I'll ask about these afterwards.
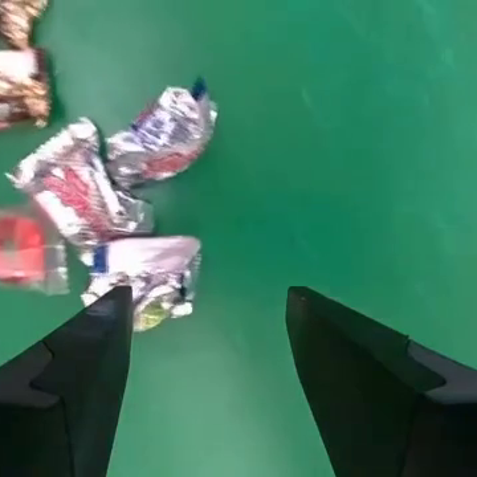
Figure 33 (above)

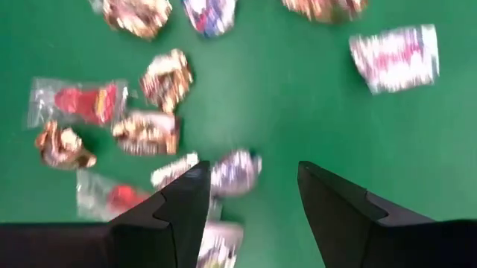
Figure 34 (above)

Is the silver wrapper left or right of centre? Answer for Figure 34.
Right.
